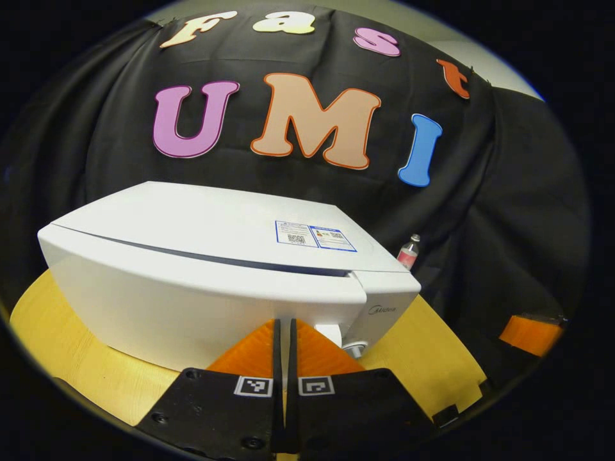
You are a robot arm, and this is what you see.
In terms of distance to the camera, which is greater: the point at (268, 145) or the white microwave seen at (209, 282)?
point at (268, 145)

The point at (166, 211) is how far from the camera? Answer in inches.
7.5

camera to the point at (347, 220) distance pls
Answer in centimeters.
31.5

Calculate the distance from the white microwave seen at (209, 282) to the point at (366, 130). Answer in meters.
0.616

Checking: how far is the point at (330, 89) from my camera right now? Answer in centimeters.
47.5

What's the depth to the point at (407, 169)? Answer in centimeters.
59.7

